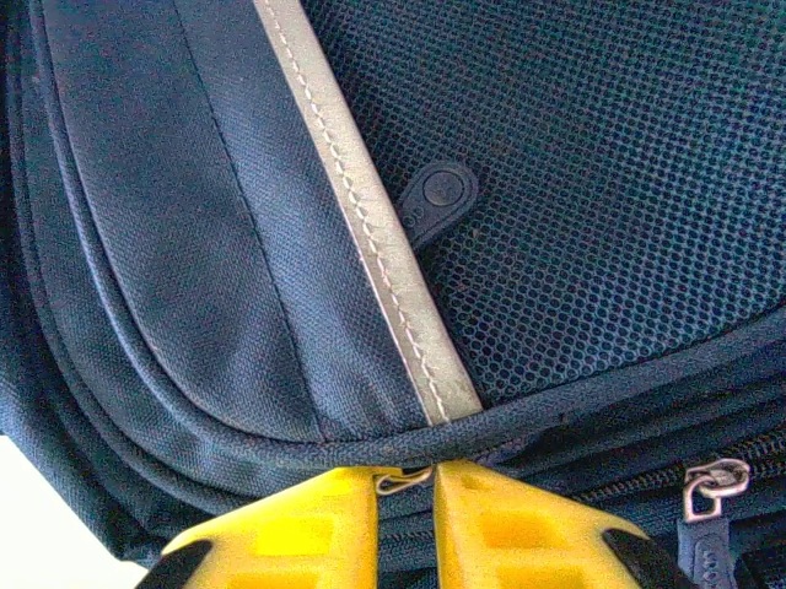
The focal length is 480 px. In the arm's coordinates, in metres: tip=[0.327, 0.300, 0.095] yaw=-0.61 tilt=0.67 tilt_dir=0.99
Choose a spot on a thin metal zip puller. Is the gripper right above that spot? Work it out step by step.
Thin metal zip puller: at (403, 480)
Where the gripper would land: (405, 482)
Offset right in the picture ≈ 0.000 m
Offset up in the picture ≈ 0.000 m
Picture right, in the arm's axes = (cos(yaw), sin(yaw)) = (cos(-0.61), sin(-0.61)) = (0.820, -0.573)
Picture up, in the arm's axes = (-sin(yaw), cos(yaw)) = (0.573, 0.820)
Move = offset right × picture right + offset up × picture up = 0.000 × (0.820, -0.573) + 0.000 × (0.573, 0.820) = (0.000, 0.000) m
New position = tip + move = (0.327, 0.300) + (0.000, 0.000) = (0.327, 0.300) m
Length of the move = √(0.000² + 0.000²) = 0.000 m
Lined up (within 0.02 m)? 0.000 < 0.02, so yes
